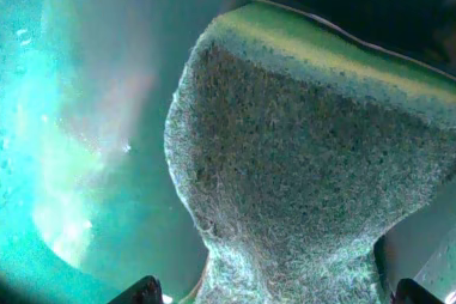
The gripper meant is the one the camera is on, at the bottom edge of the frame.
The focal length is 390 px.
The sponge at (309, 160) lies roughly 38 mm from the fingertips.
